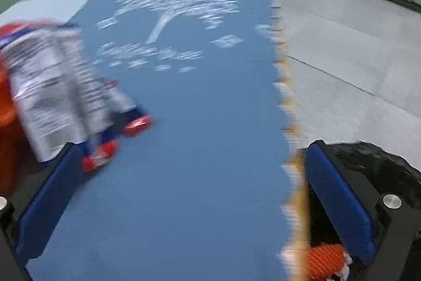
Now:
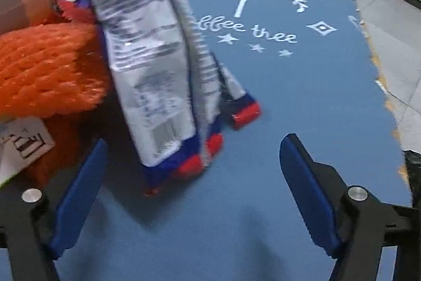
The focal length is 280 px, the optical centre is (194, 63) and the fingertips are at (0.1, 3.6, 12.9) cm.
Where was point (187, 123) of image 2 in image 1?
[75, 132]
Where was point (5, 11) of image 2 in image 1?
out of view
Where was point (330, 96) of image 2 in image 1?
[221, 103]
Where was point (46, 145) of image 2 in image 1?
out of view
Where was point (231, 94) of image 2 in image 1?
[115, 110]
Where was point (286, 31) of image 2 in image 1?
[194, 49]
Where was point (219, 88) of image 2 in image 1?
[103, 105]
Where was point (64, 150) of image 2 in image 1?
[5, 156]
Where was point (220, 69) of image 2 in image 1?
[102, 92]
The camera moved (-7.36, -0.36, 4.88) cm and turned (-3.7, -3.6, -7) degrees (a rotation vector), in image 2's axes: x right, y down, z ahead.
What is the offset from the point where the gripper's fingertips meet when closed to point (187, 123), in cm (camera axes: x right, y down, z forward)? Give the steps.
In image 1: (75, 132)
Lens distortion: too large to triangulate
Depth by eye: about 14.3 cm
Right of the camera = (x - centre x) * depth / focal length = (187 - 194) * 14.3 / 280 = -0.4 cm
Down from the camera = (y - centre y) * depth / focal length = (123 - 63) * 14.3 / 280 = 3.1 cm
Offset = (right, down, depth) - fingertips = (-0.4, 3.1, 14.3) - (0.1, 3.6, 12.9) = (-0.5, -0.5, 1.4) cm
Between the fingers? maybe
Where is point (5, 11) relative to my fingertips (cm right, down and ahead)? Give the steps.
In image 1: out of view, so can't triangulate
Depth by eye: about 13.8 cm
Right of the camera: about -11.3 cm
Down from the camera: about -3.1 cm
Offset = (right, down, depth) - fingertips = (-11.3, -3.1, 13.8) - (0.1, 3.6, 12.9) = (-11.4, -6.7, 0.9) cm
Between the fingers? no
